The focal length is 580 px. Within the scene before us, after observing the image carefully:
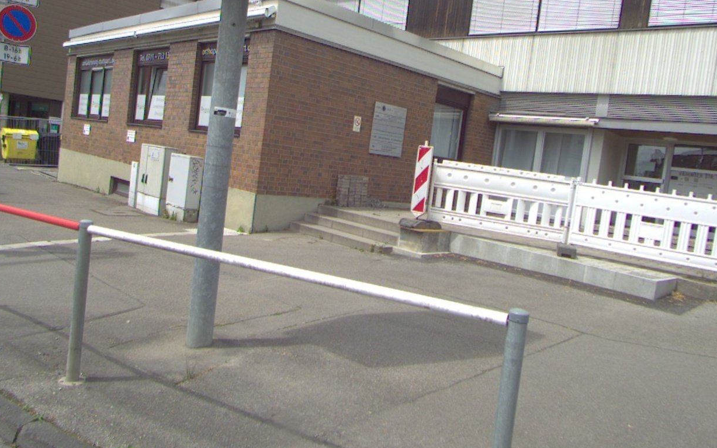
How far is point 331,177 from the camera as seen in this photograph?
37.4 ft

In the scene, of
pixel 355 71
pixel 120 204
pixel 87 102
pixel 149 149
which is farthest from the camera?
pixel 87 102

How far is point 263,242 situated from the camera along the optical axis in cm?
946

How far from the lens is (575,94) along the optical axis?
13944 millimetres

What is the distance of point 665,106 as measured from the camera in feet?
41.8

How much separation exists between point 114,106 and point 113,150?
3.75ft

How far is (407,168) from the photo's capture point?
1292 cm

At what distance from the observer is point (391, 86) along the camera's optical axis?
12.1 m

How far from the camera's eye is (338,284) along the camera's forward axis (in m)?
6.79

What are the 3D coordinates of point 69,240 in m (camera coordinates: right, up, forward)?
(-4.06, -0.23, 7.97)

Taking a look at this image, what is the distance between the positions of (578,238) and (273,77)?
5.63 metres

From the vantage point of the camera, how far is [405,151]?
12788 millimetres

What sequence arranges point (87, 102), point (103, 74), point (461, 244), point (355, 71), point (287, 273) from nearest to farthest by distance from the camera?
point (287, 273), point (461, 244), point (355, 71), point (103, 74), point (87, 102)

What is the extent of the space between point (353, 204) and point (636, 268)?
5262 mm

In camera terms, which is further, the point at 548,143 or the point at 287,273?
the point at 548,143

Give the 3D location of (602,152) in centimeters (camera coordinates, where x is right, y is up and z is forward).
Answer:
(566, 162, 1361)

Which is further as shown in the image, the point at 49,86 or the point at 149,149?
the point at 49,86

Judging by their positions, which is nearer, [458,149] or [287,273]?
[287,273]

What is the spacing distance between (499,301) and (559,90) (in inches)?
353

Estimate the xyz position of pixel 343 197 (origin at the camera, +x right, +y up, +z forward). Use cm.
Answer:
(-30, 52, 1141)

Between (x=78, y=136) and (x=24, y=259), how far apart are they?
11411mm

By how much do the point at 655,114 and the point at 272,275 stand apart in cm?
1004

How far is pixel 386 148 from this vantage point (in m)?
12.3
